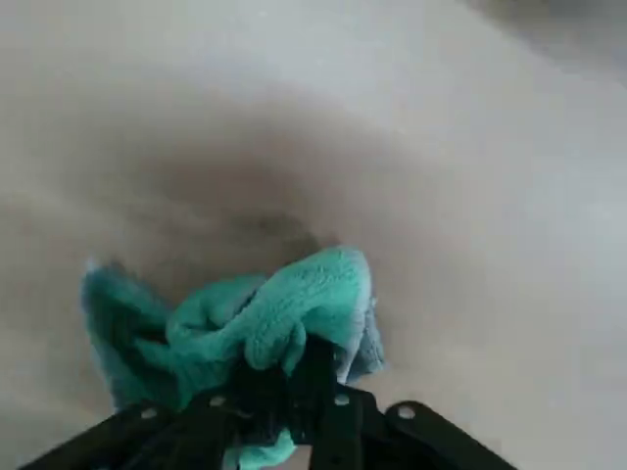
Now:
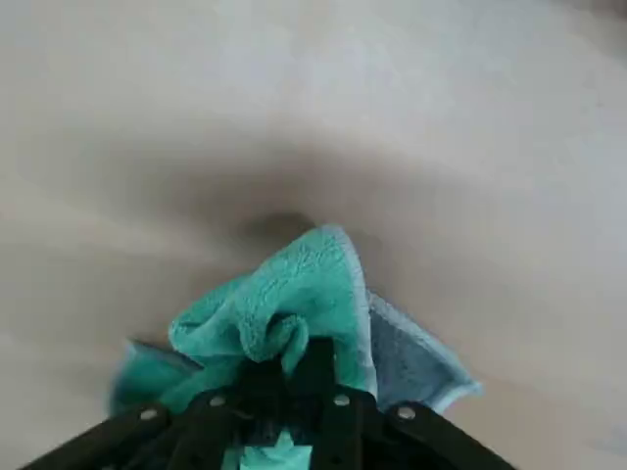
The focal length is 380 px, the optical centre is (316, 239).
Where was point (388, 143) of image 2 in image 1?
[201, 49]
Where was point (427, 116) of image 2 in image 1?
[247, 24]
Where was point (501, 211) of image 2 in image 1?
[328, 151]
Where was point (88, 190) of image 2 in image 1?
out of view
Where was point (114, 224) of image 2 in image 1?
out of view
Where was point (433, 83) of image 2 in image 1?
out of view
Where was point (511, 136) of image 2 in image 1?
[342, 65]
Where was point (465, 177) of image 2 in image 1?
[290, 105]
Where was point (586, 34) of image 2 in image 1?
out of view
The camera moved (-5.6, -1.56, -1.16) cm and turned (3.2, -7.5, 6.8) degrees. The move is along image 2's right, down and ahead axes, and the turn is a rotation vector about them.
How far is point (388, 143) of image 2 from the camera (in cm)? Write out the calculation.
Same point in image 1: (201, 49)
Lens distortion: small
Corrected for the turn = (201, 49) rotated by (-3.2, 7.5, -6.8) degrees = (237, 92)
Disparity in x = 237 - 388 = -151 px
Pixels from centre = 237 - 316 = -79 px
Depth = (focal length · move right - pixels from centre · move ahead) / disparity = (380 · (-5.6) - (-79) · (-1.16)) / (-151) = (-2128 - 91.64) / (-151) = -2219.64 / (-151) = 14.7 cm
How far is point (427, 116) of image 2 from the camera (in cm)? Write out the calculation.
Same point in image 1: (247, 24)
Lens distortion: small
Corrected for the turn = (247, 24) rotated by (-3.2, 7.5, -6.8) degrees = (276, 61)
Disparity in x = 276 - 427 = -151 px
Pixels from centre = 276 - 316 = -40 px
Depth = (focal length · move right - pixels from centre · move ahead) / disparity = (380 · (-5.6) - (-40) · (-1.16)) / (-151) = (-2128 - 46.4) / (-151) = -2174.4 / (-151) = 14.4 cm
